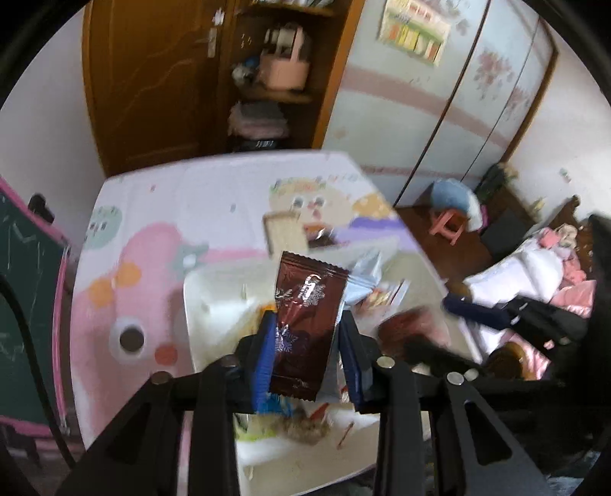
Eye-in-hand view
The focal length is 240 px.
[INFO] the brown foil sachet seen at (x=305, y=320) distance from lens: 105mm
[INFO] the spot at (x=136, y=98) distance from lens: 857mm
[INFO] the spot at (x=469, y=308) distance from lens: 134mm
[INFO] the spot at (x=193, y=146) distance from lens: 1308mm
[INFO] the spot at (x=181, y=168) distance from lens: 445mm
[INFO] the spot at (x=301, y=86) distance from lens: 838mm
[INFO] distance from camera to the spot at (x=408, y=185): 1456mm
